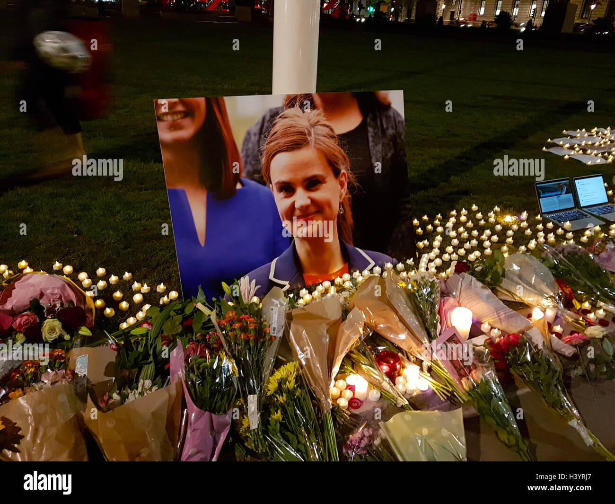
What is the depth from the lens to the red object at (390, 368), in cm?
242.0
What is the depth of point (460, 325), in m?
2.62
